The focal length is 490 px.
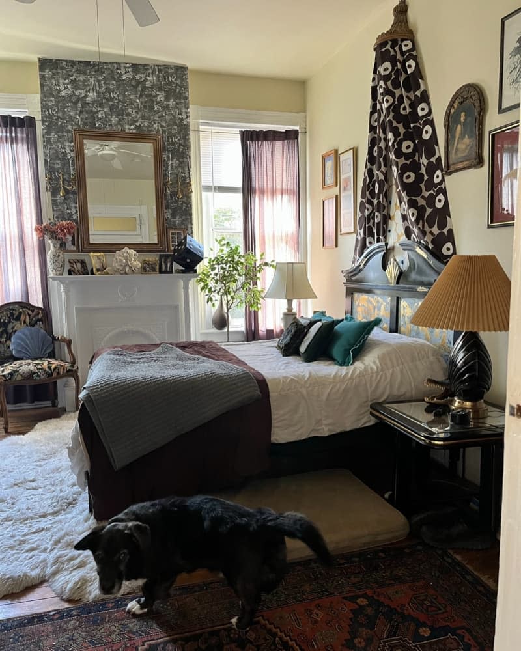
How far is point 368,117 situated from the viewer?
3.87m

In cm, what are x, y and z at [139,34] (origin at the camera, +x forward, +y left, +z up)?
(403, 99, 239)

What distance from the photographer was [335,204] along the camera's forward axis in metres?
4.57

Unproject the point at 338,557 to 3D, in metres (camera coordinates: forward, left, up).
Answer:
(2.17, -0.34, -1.03)

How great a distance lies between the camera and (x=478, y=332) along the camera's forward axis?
94.9 inches

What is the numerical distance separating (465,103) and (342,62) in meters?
1.89

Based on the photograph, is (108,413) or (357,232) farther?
(357,232)

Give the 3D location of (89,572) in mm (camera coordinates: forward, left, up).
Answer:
(2064, 720, -1041)

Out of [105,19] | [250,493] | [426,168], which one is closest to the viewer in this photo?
[250,493]

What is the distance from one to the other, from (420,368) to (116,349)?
79.1 inches

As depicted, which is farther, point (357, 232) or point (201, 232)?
point (201, 232)

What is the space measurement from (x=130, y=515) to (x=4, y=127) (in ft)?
13.3

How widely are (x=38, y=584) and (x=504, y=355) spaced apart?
2430mm

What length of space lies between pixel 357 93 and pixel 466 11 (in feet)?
4.37

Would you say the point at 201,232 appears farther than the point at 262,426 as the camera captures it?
Yes

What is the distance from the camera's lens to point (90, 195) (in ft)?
14.9

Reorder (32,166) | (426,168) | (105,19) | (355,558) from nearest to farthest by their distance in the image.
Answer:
(355,558), (426,168), (105,19), (32,166)

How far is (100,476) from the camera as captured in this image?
2.35m

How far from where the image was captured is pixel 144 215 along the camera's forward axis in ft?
15.4

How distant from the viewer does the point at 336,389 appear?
8.71ft

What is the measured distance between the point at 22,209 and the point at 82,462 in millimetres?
3057

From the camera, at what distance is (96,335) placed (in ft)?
15.0

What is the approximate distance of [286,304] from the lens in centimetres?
512
